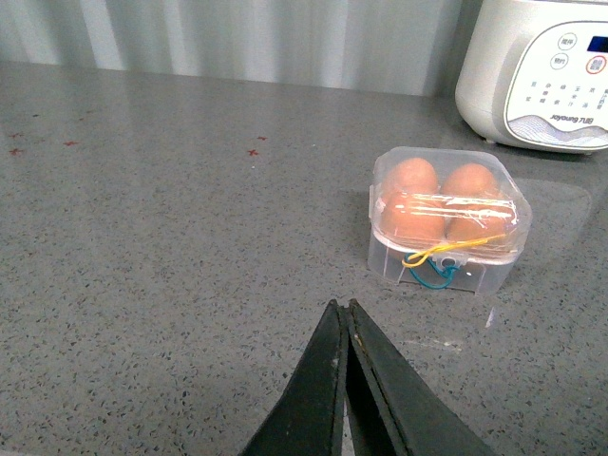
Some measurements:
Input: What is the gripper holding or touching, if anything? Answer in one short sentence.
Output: The gripper doesn't appear to be holding anything.
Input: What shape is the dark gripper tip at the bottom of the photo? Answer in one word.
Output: Triangular
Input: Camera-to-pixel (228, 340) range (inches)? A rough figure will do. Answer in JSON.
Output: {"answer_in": 9}
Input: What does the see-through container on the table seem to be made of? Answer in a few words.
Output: Clear plastic
